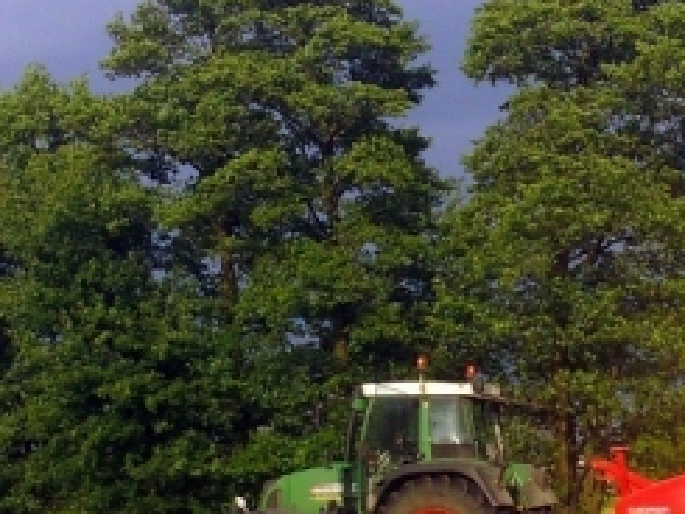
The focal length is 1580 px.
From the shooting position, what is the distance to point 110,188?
31908mm

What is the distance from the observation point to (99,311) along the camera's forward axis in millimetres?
30132

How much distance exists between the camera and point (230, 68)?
31.5 m

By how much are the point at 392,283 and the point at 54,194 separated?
6.82 meters

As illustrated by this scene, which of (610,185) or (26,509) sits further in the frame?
(26,509)

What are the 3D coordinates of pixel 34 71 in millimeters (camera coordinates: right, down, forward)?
(-7144, -4314, 37350)

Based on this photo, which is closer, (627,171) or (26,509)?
(627,171)

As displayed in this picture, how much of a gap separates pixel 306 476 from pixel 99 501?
1511 centimetres

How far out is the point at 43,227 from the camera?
31.0 metres

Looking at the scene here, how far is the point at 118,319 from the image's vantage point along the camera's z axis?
3014 centimetres

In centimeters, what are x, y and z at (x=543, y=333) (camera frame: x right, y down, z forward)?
(358, 137, 2799)

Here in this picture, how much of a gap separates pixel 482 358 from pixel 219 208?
6272mm

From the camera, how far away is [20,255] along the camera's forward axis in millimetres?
32764

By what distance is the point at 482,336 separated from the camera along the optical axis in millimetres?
28267

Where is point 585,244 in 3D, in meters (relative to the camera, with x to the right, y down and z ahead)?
(4.39, -0.23, 28.49)

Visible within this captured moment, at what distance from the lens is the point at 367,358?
101 feet

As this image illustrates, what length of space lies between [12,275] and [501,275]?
12116 millimetres

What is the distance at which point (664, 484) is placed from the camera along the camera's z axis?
14033mm

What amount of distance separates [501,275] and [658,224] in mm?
2914

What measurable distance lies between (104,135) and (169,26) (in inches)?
106
